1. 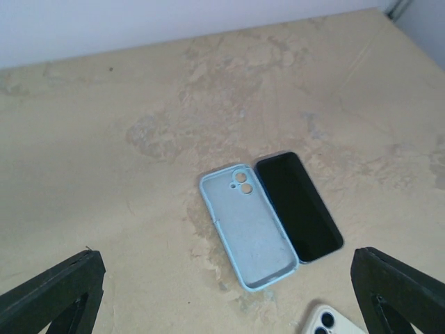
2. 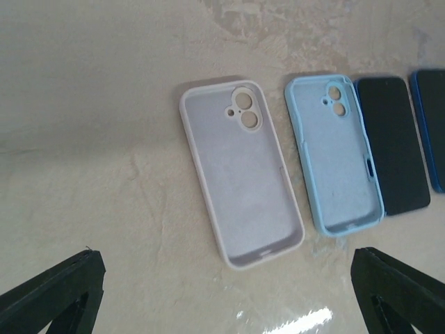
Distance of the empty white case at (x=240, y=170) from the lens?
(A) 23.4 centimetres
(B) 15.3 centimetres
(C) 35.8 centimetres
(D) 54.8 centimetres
A
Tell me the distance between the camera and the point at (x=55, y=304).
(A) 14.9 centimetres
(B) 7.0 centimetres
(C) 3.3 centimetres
B
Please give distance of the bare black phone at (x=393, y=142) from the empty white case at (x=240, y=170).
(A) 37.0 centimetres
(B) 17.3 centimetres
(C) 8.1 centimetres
B
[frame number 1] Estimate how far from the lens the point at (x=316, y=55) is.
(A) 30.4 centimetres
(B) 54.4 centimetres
B
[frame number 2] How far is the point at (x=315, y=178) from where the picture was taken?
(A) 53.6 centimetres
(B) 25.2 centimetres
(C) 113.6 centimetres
B
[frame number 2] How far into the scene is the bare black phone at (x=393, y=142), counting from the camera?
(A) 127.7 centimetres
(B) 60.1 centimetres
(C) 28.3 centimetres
C
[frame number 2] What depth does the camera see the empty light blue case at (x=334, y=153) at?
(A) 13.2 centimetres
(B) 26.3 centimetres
B
